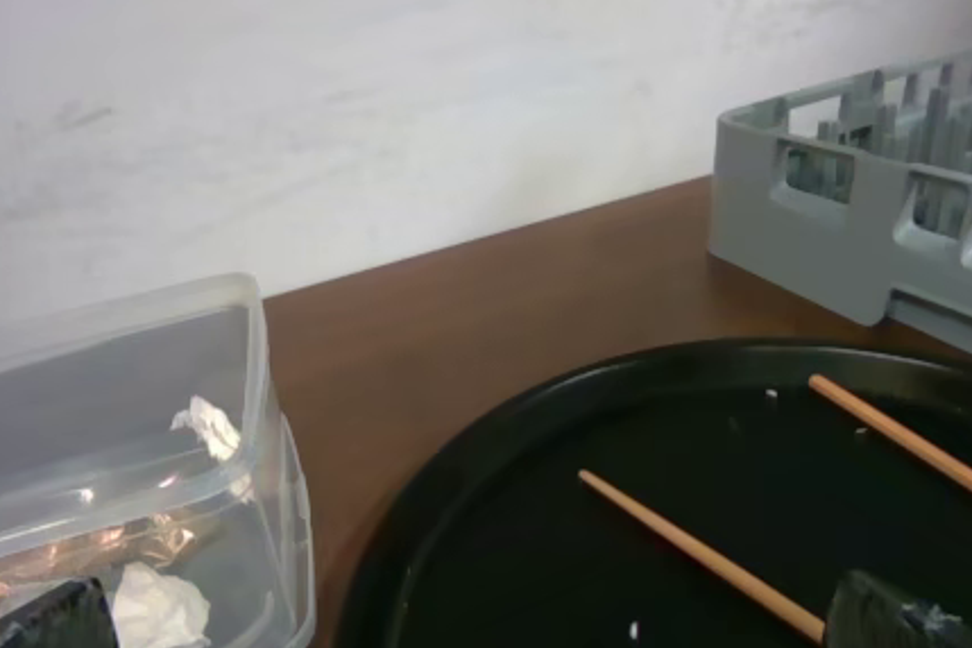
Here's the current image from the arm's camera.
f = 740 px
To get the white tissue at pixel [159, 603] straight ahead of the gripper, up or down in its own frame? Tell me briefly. The gripper should go down.
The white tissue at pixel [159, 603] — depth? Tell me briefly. Around 28.9 centimetres.
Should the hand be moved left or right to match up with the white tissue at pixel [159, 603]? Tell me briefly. Hmm, left.
